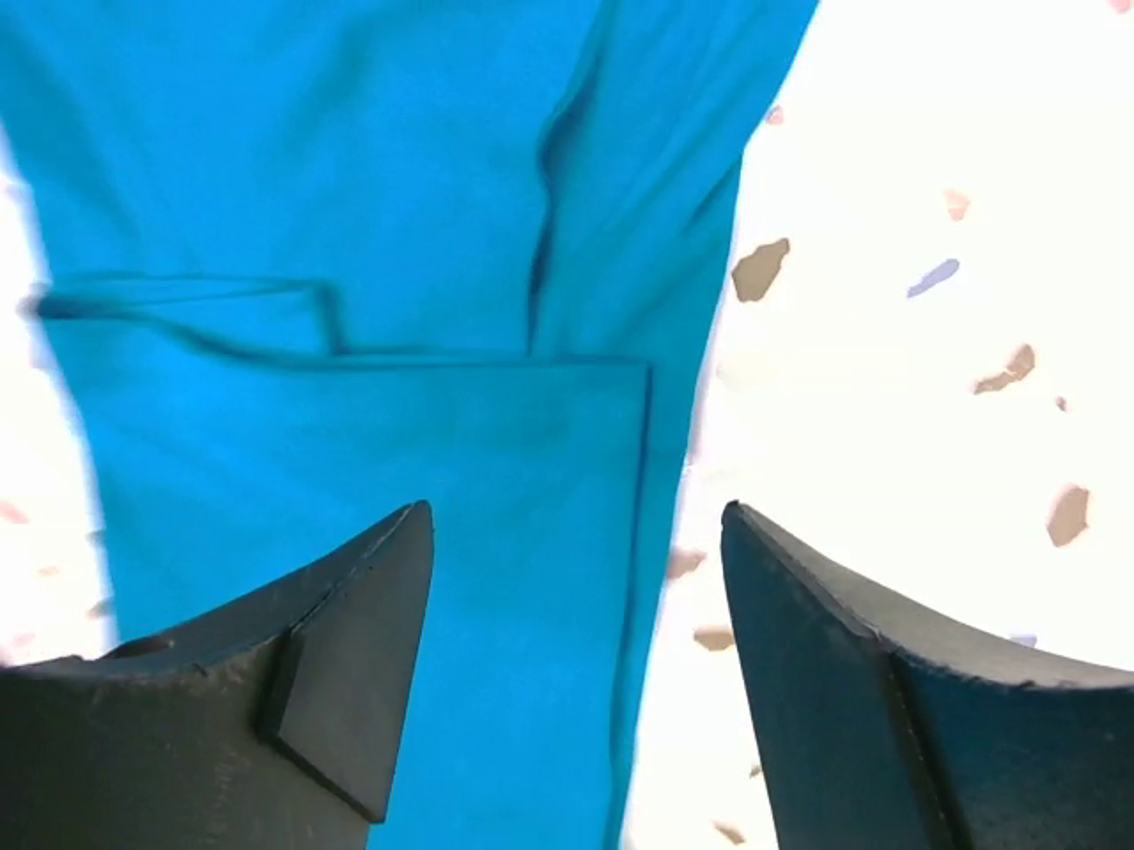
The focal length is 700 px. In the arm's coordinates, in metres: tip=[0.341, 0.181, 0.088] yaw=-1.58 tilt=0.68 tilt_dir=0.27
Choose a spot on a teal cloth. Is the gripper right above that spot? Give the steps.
Teal cloth: at (387, 255)
Spot straight below the gripper: (627, 442)
Error right in the picture ≈ -0.076 m
Error up in the picture ≈ 0.057 m
Picture right, in the arm's axes = (cos(yaw), sin(yaw)) = (cos(-1.58), sin(-1.58)) = (-0.009, -1.000)
Picture up, in the arm's axes = (-sin(yaw), cos(yaw)) = (1.000, -0.009)
Move = error right · picture right + error up · picture up = -0.076 · (-0.009, -1.000) + 0.057 · (1.000, -0.009) = (0.058, 0.075) m
New position = tip + move = (0.341, 0.181) + (0.058, 0.075) = (0.399, 0.256) m
Length of the move = √(0.058² + 0.075²) = 0.095 m
Lined up (within 0.02 m)? 0.095 ≥ 0.02, so no
